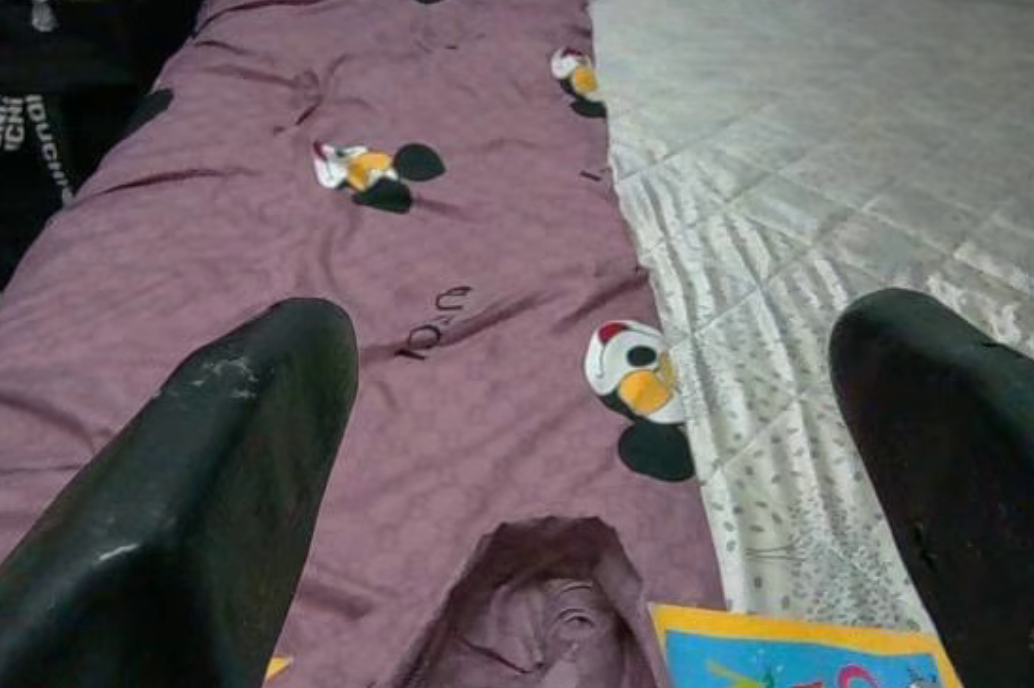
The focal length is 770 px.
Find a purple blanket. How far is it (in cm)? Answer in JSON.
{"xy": [376, 138], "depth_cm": 74.7}
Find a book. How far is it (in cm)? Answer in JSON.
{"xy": [753, 677], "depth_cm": 38.3}
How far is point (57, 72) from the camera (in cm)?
99.0
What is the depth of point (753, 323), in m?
0.626
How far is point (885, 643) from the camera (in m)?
0.418
